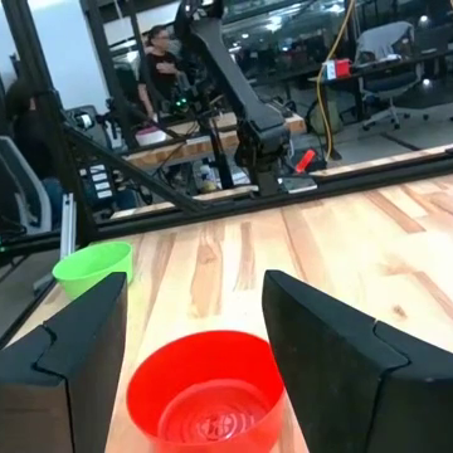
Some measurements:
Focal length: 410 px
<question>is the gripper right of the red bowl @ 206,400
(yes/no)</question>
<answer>no</answer>
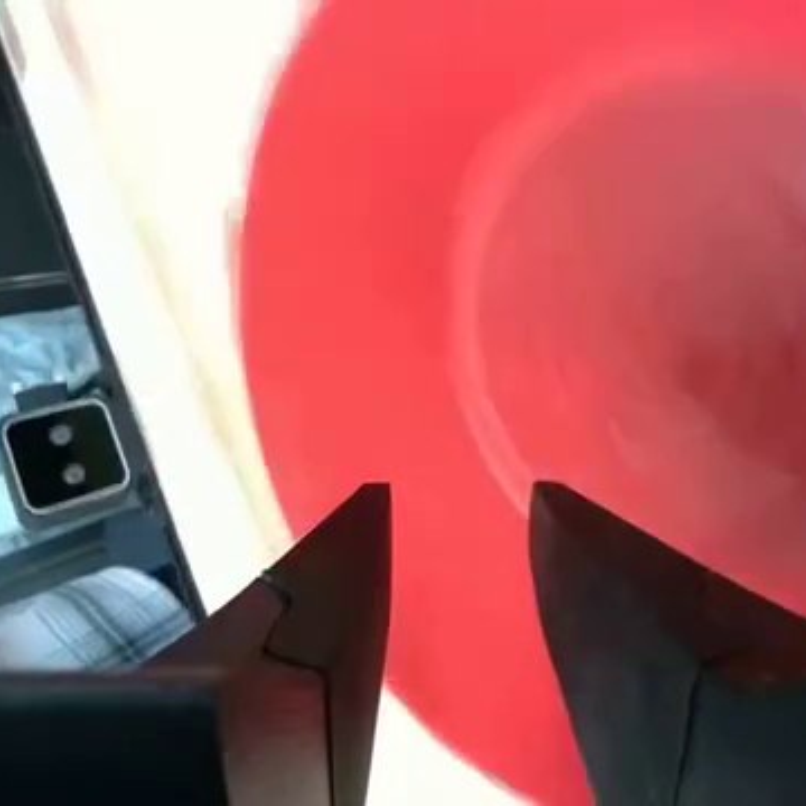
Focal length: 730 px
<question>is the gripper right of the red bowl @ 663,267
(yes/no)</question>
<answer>no</answer>
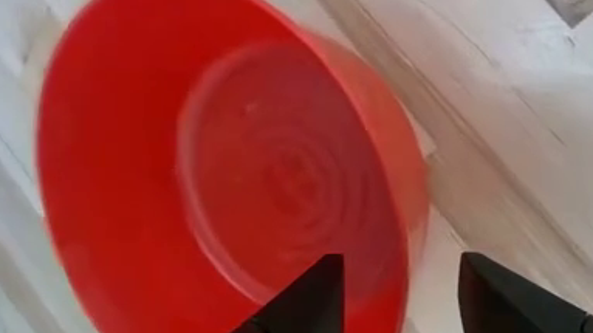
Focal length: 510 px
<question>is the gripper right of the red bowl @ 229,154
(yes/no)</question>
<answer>yes</answer>
